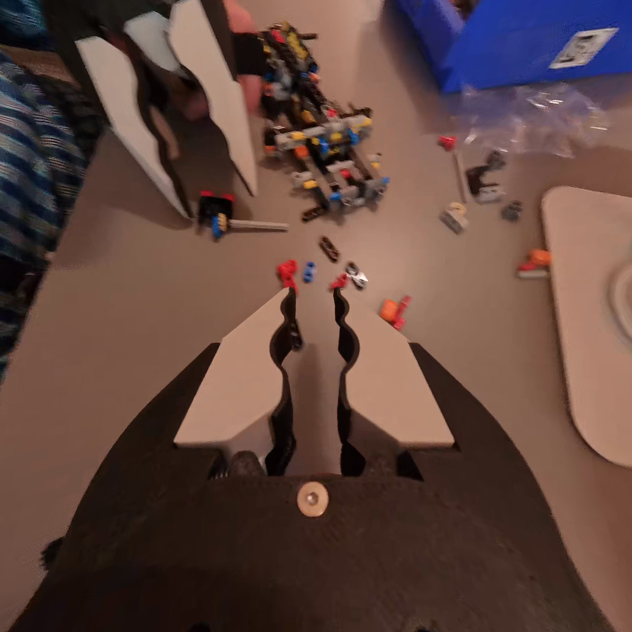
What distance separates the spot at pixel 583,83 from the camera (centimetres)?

about 29.5 cm

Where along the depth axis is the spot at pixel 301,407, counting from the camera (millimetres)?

about 175 mm

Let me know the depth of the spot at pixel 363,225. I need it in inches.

about 8.7 in

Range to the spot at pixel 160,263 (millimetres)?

about 198 mm

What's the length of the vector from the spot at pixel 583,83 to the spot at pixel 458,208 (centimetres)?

about 24.9 cm

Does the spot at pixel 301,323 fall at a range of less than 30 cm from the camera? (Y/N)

Y

